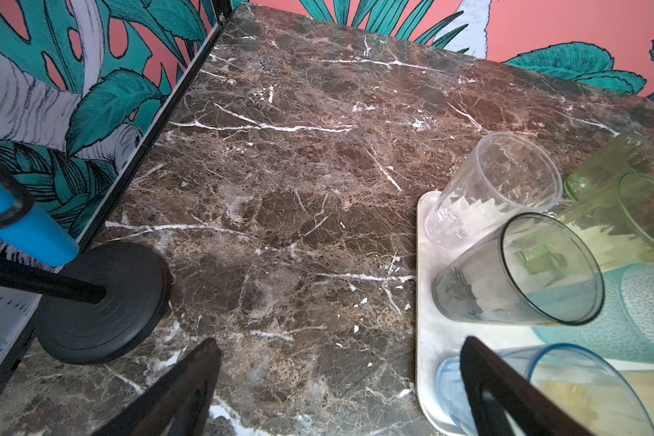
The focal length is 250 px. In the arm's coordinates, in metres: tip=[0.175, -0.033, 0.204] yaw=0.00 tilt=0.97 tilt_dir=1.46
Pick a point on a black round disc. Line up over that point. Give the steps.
Black round disc: pixel (86, 333)
Spot straight below the gripper: (310, 350)
Error right in the image ≈ -0.217 m
Error up in the image ≈ 0.014 m
Image right, in the arm's axes = (cos(yaw), sin(yaw)) = (cos(0.00), sin(0.00)) = (1.000, 0.000)
Image up, in the arm's axes = (-sin(yaw), cos(yaw)) = (0.000, 1.000)
Move = error right * image right + error up * image up = -0.217 * (1.000, 0.000) + 0.014 * (0.000, 1.000) = (-0.217, 0.014) m
Target = tip + move = (0.175, -0.033) + (-0.217, 0.014) = (-0.042, -0.019) m
Length of the move = sqrt((-0.217)^2 + 0.014^2) = 0.217 m
Lined up before moving (within 0.02 m)? 0.217 >= 0.02, so no
